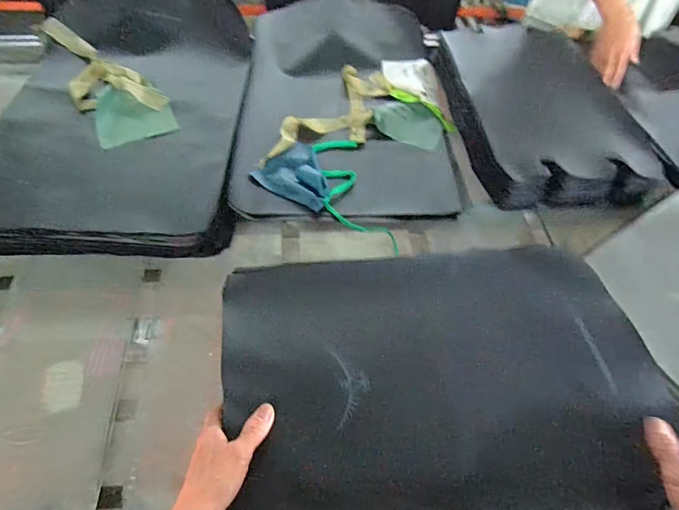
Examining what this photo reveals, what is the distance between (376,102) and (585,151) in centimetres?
40.9

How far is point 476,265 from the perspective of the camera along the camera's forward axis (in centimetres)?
54.7

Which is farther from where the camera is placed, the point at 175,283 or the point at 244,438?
the point at 175,283

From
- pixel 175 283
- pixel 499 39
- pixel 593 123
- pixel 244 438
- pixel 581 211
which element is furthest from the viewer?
pixel 499 39

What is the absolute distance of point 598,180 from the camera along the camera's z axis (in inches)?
27.48

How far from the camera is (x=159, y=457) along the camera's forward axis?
501mm

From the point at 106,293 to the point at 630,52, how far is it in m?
1.142

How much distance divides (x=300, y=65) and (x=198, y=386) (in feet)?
2.269

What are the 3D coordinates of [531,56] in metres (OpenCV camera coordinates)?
(0.420, -0.434, 0.890)

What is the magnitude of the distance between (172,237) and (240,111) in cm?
28.4

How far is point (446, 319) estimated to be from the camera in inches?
20.75

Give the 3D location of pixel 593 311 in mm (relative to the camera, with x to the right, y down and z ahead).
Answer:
(320, 71, 511)

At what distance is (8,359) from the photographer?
21.83 inches

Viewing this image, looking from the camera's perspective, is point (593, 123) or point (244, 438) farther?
point (593, 123)

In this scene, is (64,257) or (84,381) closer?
(84,381)

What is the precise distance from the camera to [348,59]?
0.930m

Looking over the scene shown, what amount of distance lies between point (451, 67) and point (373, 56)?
190 millimetres

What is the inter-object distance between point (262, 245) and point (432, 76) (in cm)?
60.2

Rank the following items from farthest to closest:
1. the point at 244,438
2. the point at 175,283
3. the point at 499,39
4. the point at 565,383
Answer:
the point at 499,39 → the point at 175,283 → the point at 565,383 → the point at 244,438

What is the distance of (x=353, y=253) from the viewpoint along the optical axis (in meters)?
0.674

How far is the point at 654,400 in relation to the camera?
0.460m

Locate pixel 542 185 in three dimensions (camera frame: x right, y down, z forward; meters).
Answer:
(0.350, -0.120, 0.702)

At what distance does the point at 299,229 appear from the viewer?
69.7 cm
